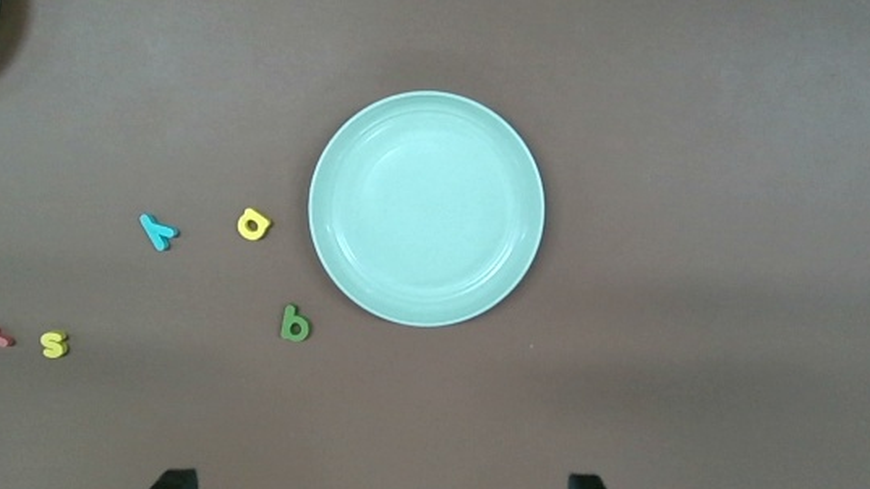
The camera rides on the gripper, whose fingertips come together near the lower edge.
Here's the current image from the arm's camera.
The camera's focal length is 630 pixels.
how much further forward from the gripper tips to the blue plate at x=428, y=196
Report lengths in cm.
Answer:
39.2
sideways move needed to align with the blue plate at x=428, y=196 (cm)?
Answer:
right by 1.3
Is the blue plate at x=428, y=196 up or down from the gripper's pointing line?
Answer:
up
